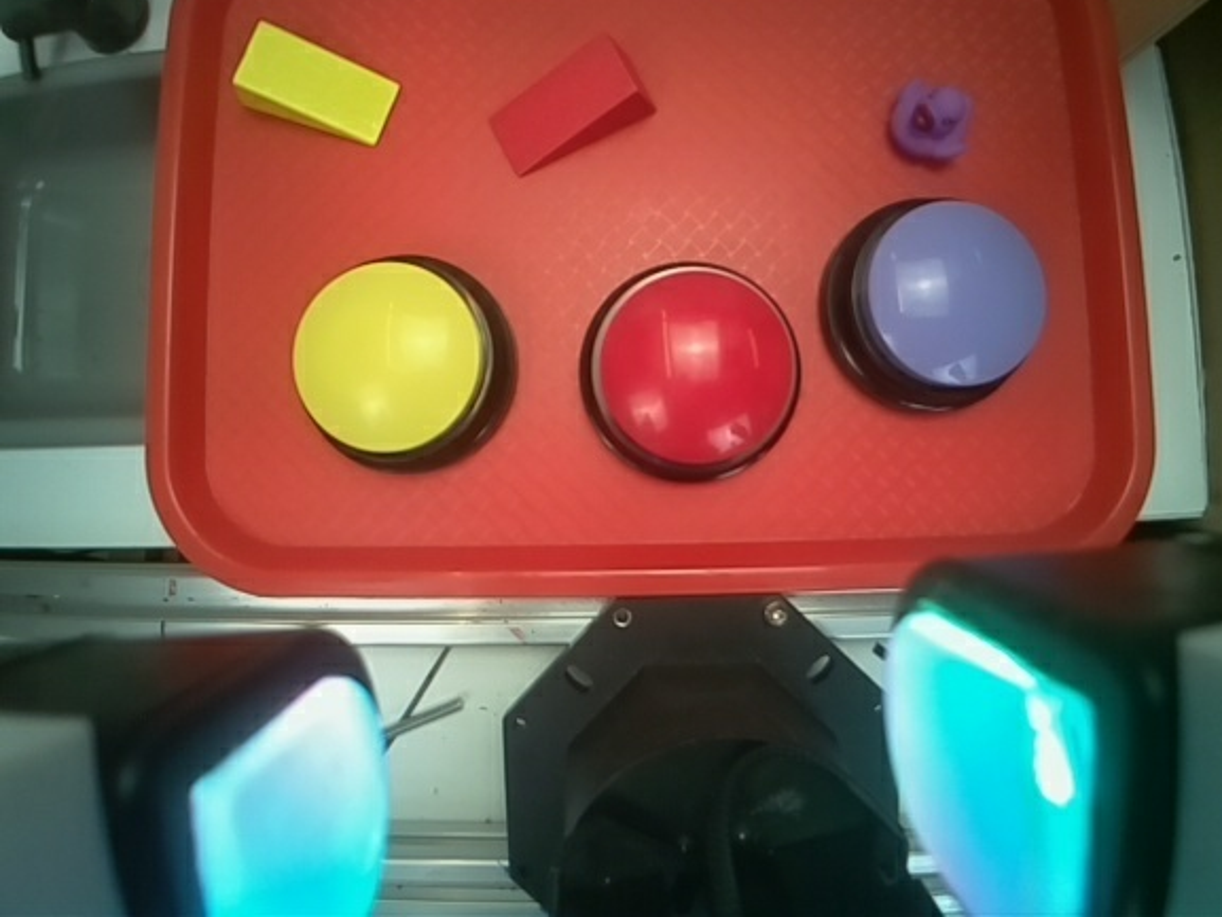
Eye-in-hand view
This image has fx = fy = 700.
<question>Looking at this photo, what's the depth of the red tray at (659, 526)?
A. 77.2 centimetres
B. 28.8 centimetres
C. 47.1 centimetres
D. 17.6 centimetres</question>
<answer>B</answer>
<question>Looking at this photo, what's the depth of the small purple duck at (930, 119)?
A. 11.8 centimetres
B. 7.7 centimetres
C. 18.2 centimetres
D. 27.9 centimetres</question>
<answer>D</answer>
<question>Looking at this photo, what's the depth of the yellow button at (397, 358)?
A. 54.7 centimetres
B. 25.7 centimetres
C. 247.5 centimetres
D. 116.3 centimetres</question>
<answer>B</answer>
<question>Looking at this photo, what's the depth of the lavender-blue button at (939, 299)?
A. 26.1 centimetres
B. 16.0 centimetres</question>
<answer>A</answer>
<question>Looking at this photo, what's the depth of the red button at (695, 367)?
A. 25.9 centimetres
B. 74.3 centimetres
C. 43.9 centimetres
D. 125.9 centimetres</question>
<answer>A</answer>
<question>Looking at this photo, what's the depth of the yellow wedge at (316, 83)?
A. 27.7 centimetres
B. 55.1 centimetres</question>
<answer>A</answer>
